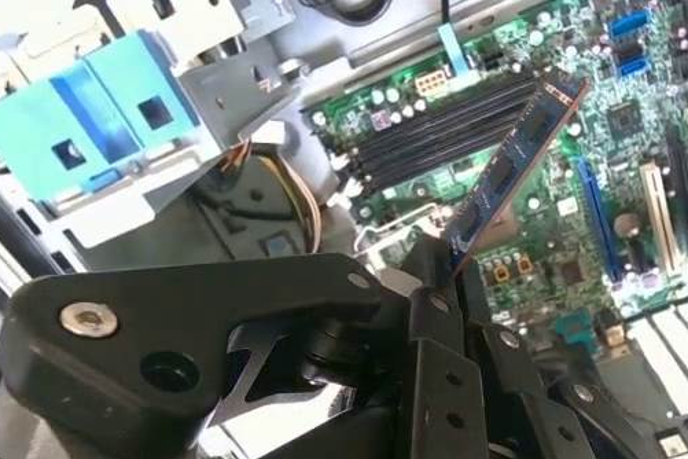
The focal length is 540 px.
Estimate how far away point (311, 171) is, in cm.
39.2
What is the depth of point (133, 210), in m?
0.24
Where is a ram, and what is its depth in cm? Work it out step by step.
Location: (514, 175)
Edges: (451, 261), (569, 76)
Size in pixels = sqrt((569 - 451)**2 + (261 - 76)**2) = 219 px
Physical size ~ 5.5 cm
Depth = focal length * physical size / size in pixels = 540 * 5.5 / 219 = 13.6 cm
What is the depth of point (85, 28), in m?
0.21
